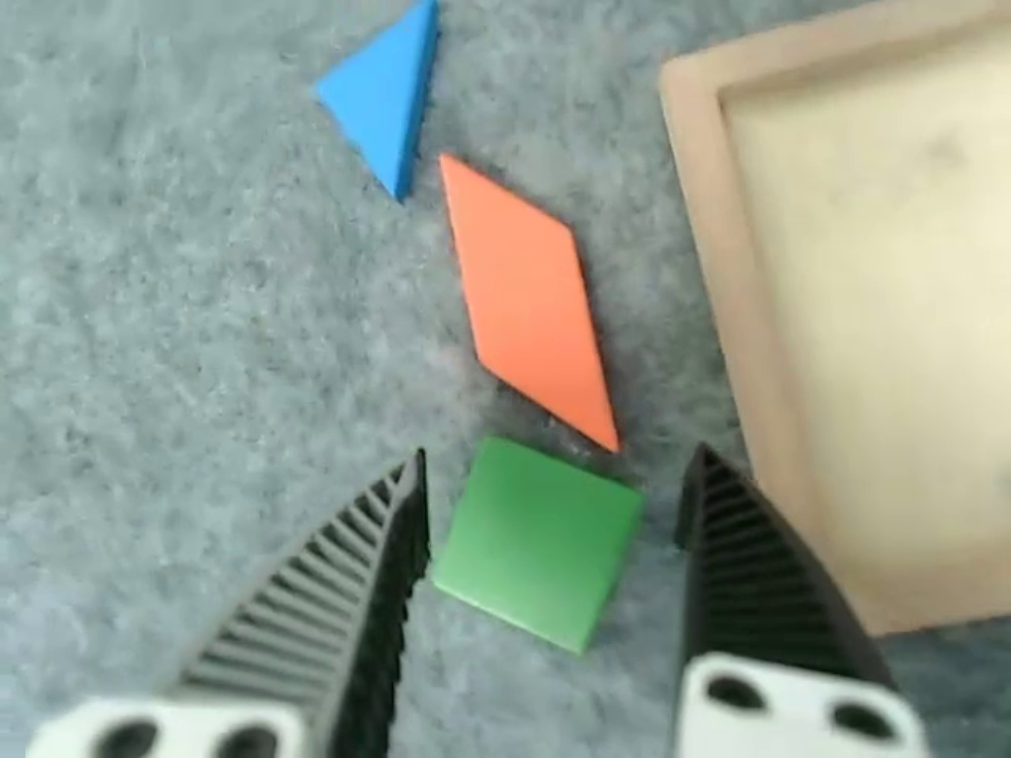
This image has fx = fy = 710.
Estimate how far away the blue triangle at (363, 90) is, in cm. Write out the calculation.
True span ≈ 2.5 cm
Opposite edges: (318, 82), (423, 101)
Span in the image = √((423 - 318)² + (101 - 82)²) = 107 px
Depth = focal length × true span / span in the image = 710 × 2.5 / 107 = 16.6 cm
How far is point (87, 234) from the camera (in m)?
0.182
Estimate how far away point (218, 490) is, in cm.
17.1
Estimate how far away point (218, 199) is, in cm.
17.6
